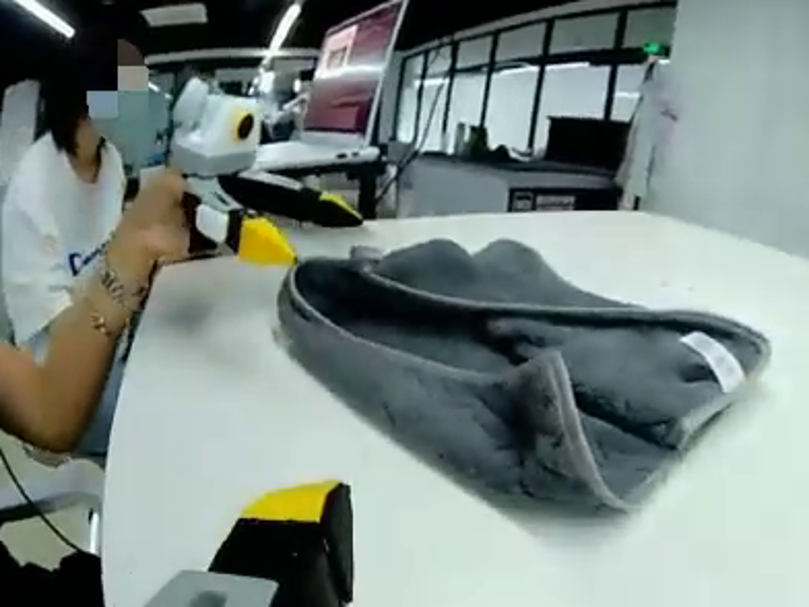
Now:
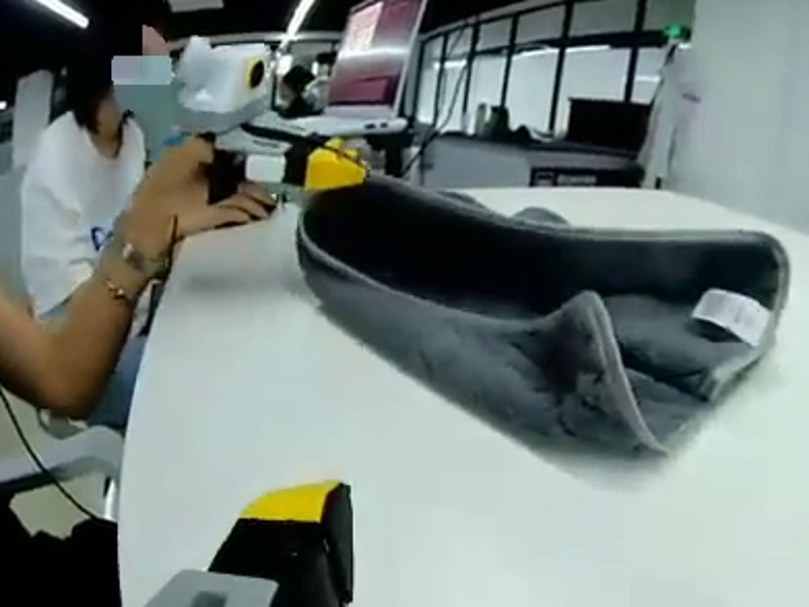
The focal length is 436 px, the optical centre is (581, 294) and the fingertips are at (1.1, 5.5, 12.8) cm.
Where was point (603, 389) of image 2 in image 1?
[562, 453]
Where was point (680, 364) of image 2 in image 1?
[646, 415]
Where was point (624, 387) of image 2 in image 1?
[583, 450]
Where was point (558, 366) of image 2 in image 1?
[521, 425]
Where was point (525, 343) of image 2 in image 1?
[491, 398]
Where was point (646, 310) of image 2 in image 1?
[616, 358]
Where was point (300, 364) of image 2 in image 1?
[270, 409]
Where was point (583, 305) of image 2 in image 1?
[545, 365]
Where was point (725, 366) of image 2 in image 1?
[693, 415]
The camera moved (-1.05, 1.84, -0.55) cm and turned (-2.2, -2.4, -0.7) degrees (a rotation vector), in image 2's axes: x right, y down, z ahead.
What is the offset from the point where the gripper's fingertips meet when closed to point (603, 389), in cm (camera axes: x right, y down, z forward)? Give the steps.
Match in image 1: (562, 453)
Lens distortion: too large to triangulate
Depth ≈ 18.5 cm
Right of the camera = (x - centre x) · depth / focal length = (603 - 581) · 18.5 / 436 = 0.9 cm
Down from the camera = (y - centre y) · depth / focal length = (389 - 294) · 18.5 / 436 = 4.0 cm
Offset = (right, down, depth) - fingertips = (0.9, 4.0, 18.5) - (1.1, 5.5, 12.8) = (-0.2, -1.5, 5.7) cm
Between the fingers? no
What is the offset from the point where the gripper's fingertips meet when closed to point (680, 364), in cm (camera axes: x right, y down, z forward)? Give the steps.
Match in image 1: (646, 415)
Lens distortion: small
With the camera's turn undone = (646, 415) rotated by (2.2, 2.4, 0.7) degrees = (663, 399)
Parallax in y = 399 - 364 = 35 px
Pixels from centre = 399 - 294 = 105 px
Depth = (focal length · move down - pixels from centre · move ahead) / parallax = (436 · 1.84 - 105 · (-0.55)) / 35 = (802.24 - (-57.75)) / 35 = 859.99 / 35 = 24.6 cm
Right of the camera ≈ 5.7 cm
Down from the camera ≈ 4.1 cm
Offset = (right, down, depth) - fingertips = (5.7, 4.1, 24.6) - (1.1, 5.5, 12.8) = (4.6, -1.4, 11.8) cm
Between the fingers? no
